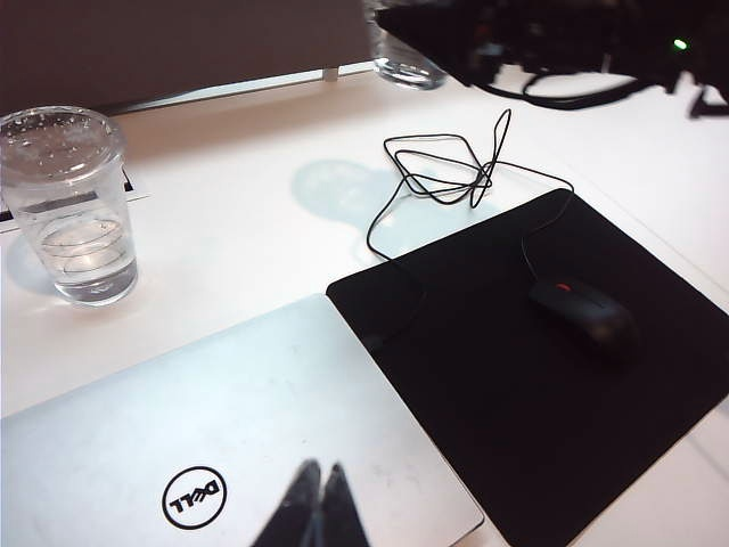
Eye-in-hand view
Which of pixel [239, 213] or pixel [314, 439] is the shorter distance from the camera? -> Pixel [314, 439].
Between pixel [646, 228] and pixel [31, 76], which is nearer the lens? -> Pixel [31, 76].
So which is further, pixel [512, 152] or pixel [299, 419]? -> Pixel [512, 152].
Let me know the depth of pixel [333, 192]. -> ~23.5 inches.
